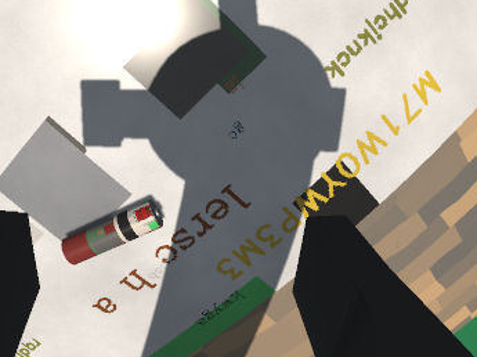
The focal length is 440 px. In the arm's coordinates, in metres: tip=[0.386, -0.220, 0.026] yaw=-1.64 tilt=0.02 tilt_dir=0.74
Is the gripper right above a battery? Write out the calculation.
Battery: at (112, 233)
Where the gripper would land: (171, 123)
Gap right in the picture: about -0.027 m
Gap up in the picture: about -0.049 m
Picture right, in the arm's axes = (cos(yaw), sin(yaw)) = (cos(-1.64), sin(-1.64)) = (-0.069, -0.998)
Picture up, in the arm's axes = (-sin(yaw), cos(yaw)) = (0.998, -0.069)
Move = gap right * picture right + gap up * picture up = -0.027 * (-0.069, -0.998) + (-0.049) * (0.998, -0.069) = (-0.047, 0.030) m
Goal = tip + move = (0.386, -0.220) + (-0.047, 0.030) = (0.339, -0.190) m
Length of the move = sqrt((-0.047)^2 + 0.030^2) = 0.056 m
Lined up (within 0.02 m)? 0.056 >= 0.02, so no
